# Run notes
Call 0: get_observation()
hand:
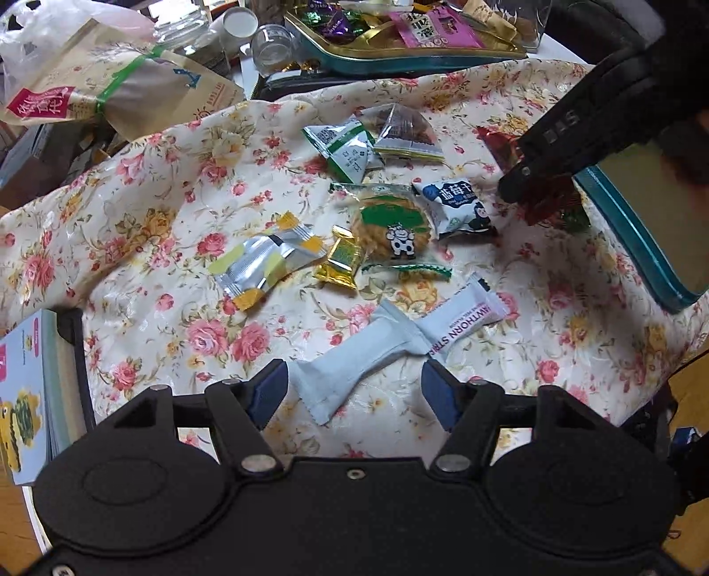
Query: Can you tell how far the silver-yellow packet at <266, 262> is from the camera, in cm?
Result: From the viewpoint of this photo, the silver-yellow packet at <266, 262> is 20.7 cm away.
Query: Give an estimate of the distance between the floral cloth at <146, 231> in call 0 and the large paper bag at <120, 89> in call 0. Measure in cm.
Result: From the floral cloth at <146, 231> in call 0 to the large paper bag at <120, 89> in call 0 it is 13.1 cm.
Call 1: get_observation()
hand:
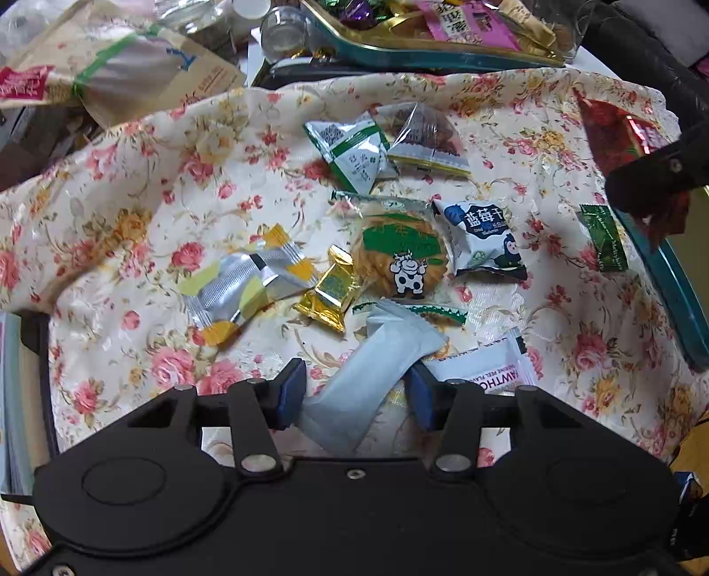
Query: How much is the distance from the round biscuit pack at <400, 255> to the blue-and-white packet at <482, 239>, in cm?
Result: The vector from the round biscuit pack at <400, 255> to the blue-and-white packet at <482, 239> has a length of 5.0 cm.
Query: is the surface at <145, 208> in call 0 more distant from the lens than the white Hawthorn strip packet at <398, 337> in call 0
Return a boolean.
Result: True
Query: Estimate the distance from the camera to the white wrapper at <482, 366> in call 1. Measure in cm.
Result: The white wrapper at <482, 366> in call 1 has a depth from the camera of 15.5 cm.
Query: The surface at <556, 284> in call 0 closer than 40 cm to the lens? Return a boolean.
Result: True
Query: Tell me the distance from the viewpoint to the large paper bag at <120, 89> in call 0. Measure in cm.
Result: Seen from the camera, the large paper bag at <120, 89> in call 0 lies at a depth of 18.5 cm.
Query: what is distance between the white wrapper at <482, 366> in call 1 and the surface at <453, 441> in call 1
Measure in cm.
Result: The estimated distance from the surface at <453, 441> in call 1 to the white wrapper at <482, 366> in call 1 is 9.6 cm.
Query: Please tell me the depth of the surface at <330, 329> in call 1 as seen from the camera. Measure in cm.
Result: The surface at <330, 329> in call 1 sits 17.5 cm from the camera.
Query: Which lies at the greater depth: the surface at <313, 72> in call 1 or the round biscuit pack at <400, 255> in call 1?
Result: Comparing the surface at <313, 72> in call 1 with the round biscuit pack at <400, 255> in call 1, the object at greater depth is the surface at <313, 72> in call 1.
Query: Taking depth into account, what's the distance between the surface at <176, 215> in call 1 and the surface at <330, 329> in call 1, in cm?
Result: distance from the surface at <176, 215> in call 1 to the surface at <330, 329> in call 1 is roughly 14.0 cm
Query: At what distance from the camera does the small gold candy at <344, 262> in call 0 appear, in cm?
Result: In camera coordinates, the small gold candy at <344, 262> in call 0 has a depth of 20.8 cm.
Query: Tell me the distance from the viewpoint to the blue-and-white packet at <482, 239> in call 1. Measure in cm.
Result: The scene depth at the blue-and-white packet at <482, 239> in call 1 is 17.3 cm.
